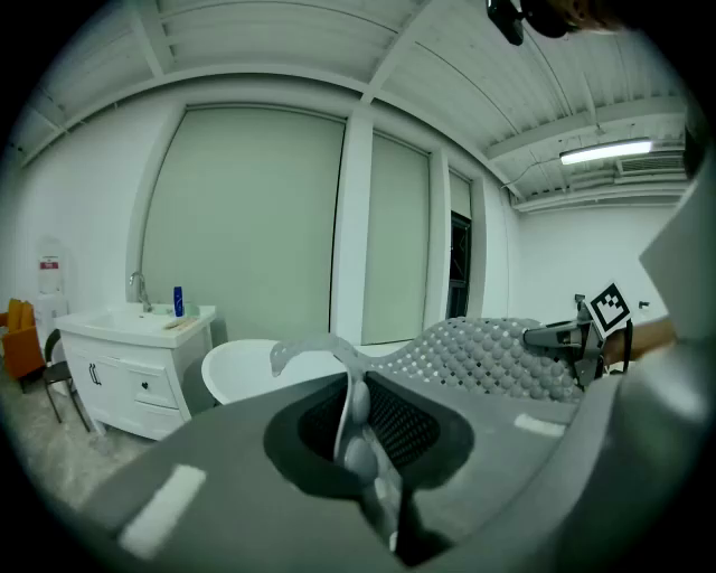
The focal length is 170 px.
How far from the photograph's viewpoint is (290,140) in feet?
3.268

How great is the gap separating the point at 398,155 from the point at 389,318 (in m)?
1.555

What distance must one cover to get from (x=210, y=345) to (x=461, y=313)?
241.6 cm

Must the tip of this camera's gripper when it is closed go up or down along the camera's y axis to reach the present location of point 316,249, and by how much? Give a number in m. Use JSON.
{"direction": "up", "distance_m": 0.330}

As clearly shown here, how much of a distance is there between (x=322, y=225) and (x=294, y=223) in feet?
0.659

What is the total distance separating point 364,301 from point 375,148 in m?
1.371

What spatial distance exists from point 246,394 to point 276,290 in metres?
0.669

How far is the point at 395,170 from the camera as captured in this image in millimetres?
1360

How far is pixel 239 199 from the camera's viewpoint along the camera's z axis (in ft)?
3.029

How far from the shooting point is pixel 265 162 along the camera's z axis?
95.5cm

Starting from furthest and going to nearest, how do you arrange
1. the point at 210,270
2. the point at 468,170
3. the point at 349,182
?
the point at 468,170, the point at 349,182, the point at 210,270

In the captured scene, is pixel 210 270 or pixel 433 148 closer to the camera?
pixel 210 270

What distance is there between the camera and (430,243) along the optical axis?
155.0cm

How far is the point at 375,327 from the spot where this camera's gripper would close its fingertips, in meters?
1.301

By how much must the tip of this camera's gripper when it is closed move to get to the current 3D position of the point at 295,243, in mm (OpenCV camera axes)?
(-453, -361, 1004)

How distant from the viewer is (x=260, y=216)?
99.4 centimetres

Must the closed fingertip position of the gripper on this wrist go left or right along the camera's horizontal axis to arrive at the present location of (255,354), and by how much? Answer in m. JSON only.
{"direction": "left", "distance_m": 0.559}

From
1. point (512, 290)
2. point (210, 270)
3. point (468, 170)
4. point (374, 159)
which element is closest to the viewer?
point (210, 270)

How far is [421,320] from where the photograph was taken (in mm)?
1577

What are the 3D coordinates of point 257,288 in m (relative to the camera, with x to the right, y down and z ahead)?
(-0.683, 0.005, 1.031)

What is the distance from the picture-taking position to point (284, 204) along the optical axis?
1.051 meters

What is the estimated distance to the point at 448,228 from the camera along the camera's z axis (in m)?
1.415

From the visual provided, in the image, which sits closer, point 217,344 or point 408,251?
point 217,344

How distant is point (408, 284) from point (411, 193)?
87.7 cm

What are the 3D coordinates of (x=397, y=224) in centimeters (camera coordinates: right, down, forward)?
(33.1, -55.3, 140.6)

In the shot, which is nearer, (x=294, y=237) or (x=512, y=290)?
(x=294, y=237)

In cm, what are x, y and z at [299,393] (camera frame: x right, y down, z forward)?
(-2.9, 5.2, 7.2)
